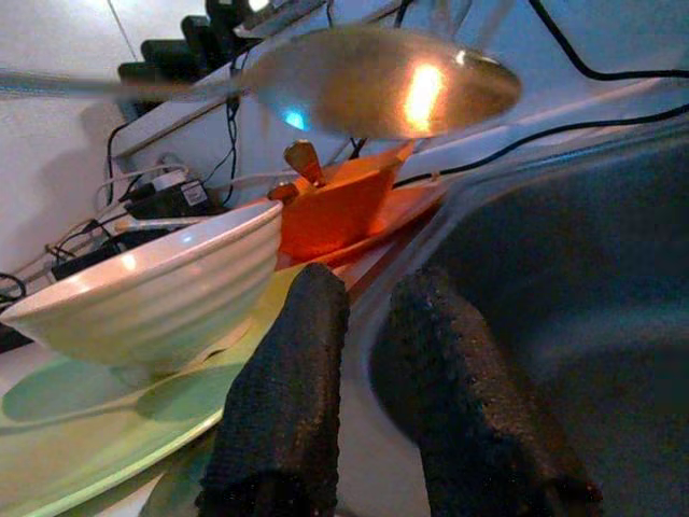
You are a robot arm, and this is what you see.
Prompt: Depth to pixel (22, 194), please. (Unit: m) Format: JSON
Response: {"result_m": 0.726}

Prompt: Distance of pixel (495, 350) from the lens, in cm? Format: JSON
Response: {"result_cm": 7.1}

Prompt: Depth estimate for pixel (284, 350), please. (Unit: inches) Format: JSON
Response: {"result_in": 2.7}

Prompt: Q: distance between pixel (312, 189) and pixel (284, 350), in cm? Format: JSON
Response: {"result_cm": 26.5}

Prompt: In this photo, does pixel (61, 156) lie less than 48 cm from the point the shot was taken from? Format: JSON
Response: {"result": false}

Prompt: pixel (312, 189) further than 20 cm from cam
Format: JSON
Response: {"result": true}

